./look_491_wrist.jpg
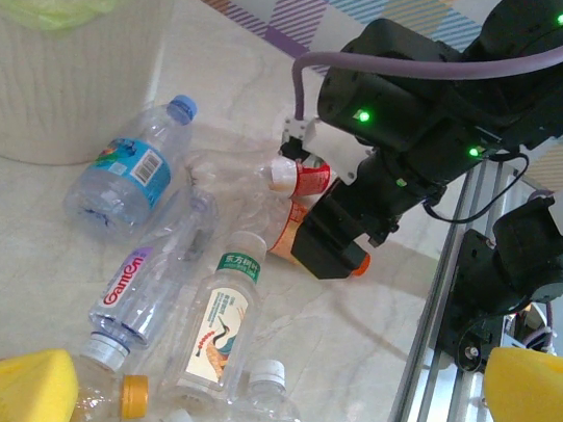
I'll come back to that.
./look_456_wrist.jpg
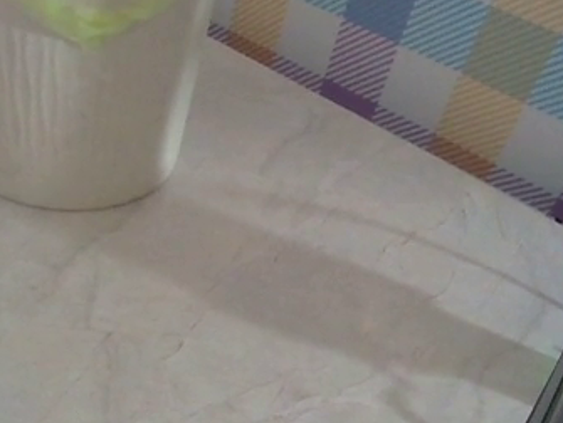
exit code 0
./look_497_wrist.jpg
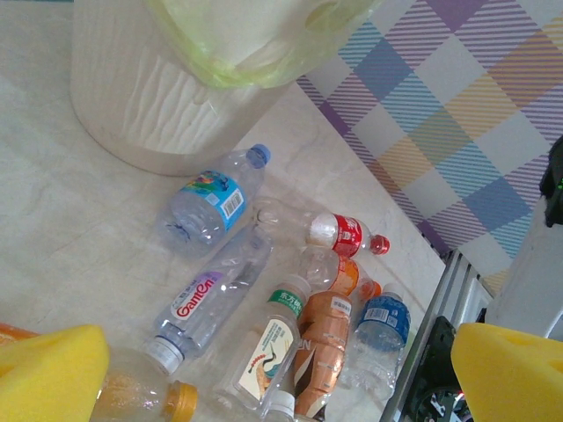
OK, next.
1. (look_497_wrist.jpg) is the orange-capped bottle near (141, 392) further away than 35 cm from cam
No
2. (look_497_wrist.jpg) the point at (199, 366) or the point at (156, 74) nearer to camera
Pretty sure it's the point at (156, 74).
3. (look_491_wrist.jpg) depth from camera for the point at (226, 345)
It's 31.4 cm away.
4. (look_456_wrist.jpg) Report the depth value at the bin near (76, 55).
Close to 47.9 cm.
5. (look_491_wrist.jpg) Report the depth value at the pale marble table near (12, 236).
Roughly 36.7 cm.
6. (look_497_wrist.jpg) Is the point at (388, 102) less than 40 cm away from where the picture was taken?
No
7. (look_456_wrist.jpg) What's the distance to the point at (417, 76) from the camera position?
Maybe 87.8 cm.
